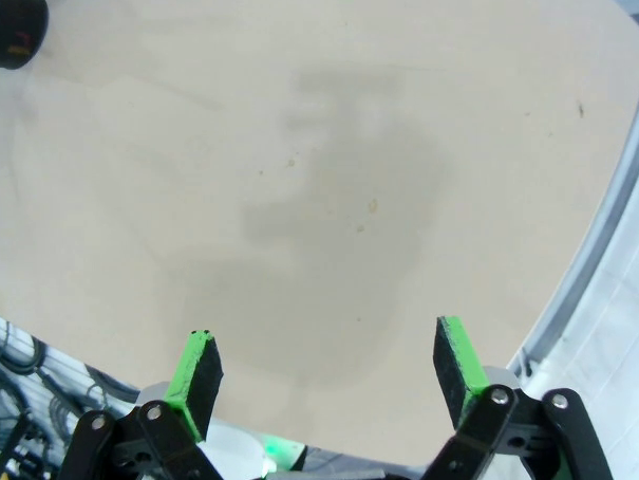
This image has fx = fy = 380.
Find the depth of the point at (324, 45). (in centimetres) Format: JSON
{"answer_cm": 27.9}
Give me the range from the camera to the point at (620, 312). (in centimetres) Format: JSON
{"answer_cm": 100.8}
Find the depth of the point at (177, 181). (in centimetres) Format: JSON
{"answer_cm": 31.1}
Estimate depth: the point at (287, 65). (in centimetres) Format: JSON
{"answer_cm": 28.3}
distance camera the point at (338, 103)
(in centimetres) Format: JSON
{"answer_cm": 29.5}
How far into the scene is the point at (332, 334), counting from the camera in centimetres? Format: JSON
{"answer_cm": 36.5}
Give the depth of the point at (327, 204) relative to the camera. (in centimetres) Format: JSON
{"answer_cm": 32.2}
